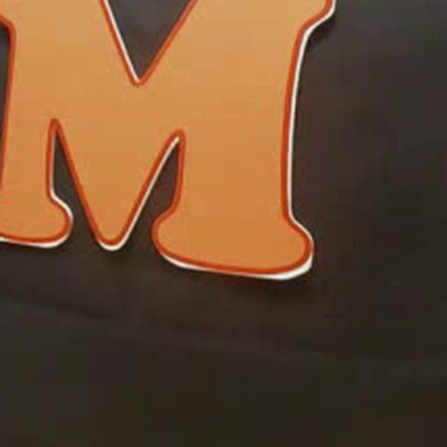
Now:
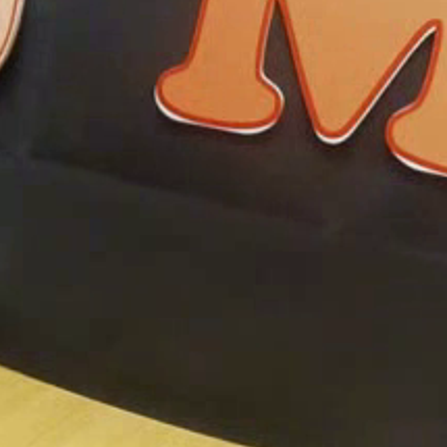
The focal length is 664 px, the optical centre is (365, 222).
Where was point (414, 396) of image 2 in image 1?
out of view
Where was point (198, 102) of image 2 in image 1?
[9, 223]
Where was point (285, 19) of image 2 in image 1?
[63, 145]
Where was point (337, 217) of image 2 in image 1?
[134, 313]
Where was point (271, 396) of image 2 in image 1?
out of view
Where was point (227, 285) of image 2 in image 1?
[60, 378]
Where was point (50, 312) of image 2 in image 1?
out of view
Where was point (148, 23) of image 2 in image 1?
out of view
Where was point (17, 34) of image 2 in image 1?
out of view
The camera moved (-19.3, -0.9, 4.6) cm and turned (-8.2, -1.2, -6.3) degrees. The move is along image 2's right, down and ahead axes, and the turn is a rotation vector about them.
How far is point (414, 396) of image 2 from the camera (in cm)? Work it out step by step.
Same point in image 1: out of view, so can't triangulate
Estimated depth ~ 61.5 cm
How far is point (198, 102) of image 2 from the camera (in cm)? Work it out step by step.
Same point in image 1: (9, 223)
Lens distortion: too large to triangulate
Estimated depth ~ 56.1 cm
